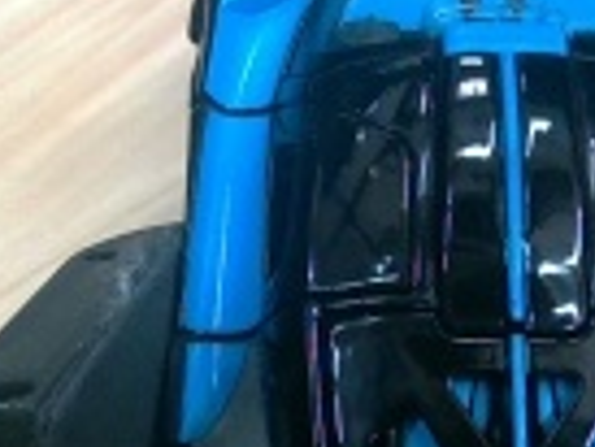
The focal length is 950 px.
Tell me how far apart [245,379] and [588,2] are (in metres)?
0.046

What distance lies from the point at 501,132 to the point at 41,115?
281 mm

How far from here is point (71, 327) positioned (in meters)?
0.077

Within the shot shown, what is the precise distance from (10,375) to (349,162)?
0.032 m

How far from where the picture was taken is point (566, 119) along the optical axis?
0.257 feet

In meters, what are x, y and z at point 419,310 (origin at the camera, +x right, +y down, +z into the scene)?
(0.010, 0.007, 0.074)

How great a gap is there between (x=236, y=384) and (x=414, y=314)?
0.69 inches

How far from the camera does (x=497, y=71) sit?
0.079 metres

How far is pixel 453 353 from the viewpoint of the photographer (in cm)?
7.3

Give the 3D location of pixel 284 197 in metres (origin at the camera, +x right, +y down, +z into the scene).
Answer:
(-0.001, -0.002, 0.085)

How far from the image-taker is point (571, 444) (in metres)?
0.070

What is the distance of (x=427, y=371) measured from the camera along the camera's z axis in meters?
0.073

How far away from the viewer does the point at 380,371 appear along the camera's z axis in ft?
0.244

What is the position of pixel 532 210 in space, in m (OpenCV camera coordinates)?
(0.019, -0.001, 0.075)

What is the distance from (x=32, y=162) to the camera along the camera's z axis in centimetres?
32.8

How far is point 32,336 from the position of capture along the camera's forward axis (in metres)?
0.078

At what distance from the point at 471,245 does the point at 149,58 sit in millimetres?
284
